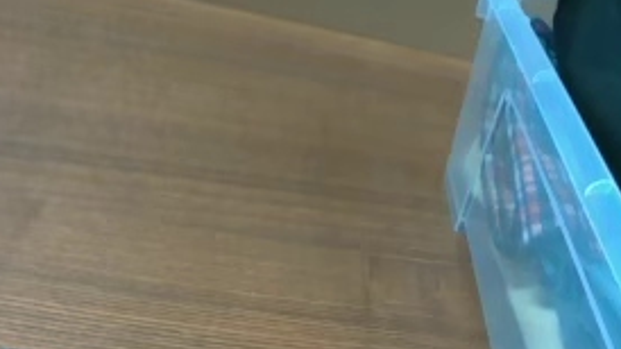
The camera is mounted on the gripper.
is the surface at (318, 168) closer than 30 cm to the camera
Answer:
no
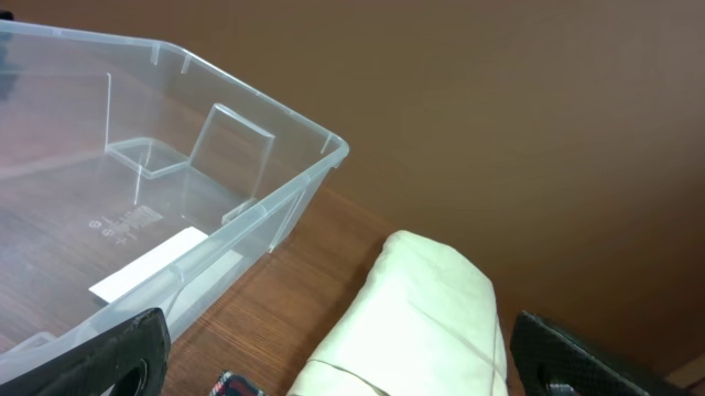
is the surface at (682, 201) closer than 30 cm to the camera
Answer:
no
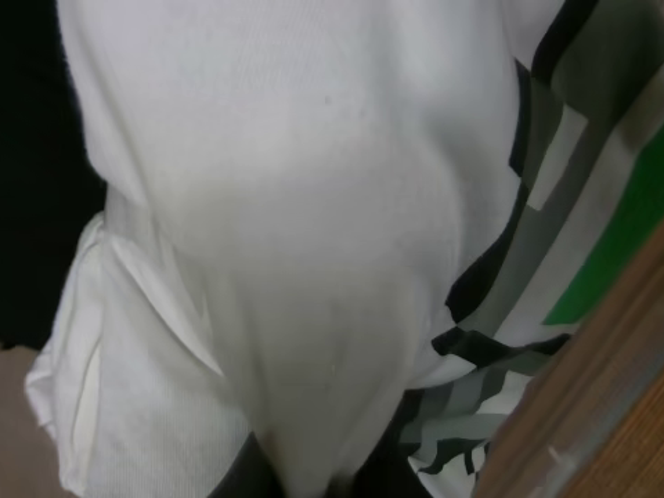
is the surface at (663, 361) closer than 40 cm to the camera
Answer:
yes
